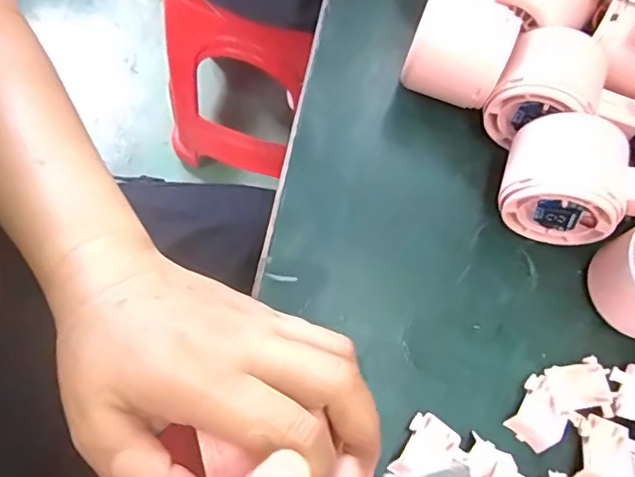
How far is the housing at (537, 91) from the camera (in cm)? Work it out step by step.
Edge pixels: (483, 107), (598, 106)
Actual size ≈ 6.6 cm
Apparent size = √((598 − 483)² + (107 − 106)²) = 115 px
Focal length ≈ 540 px
Depth = focal length × actual size / apparent size = 540 × 6.6 / 115 = 31.0 cm
